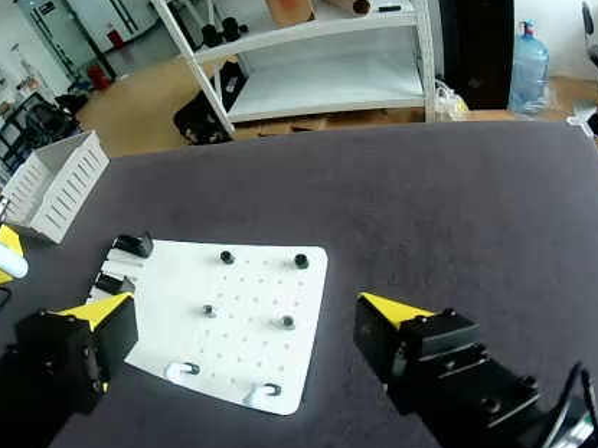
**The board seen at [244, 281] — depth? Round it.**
It's about 30cm away.

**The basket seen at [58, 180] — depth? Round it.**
It's about 41cm away.

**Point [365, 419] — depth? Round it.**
It's about 20cm away.

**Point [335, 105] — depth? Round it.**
It's about 143cm away.

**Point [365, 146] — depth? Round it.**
It's about 37cm away.

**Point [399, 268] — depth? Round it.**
It's about 27cm away.

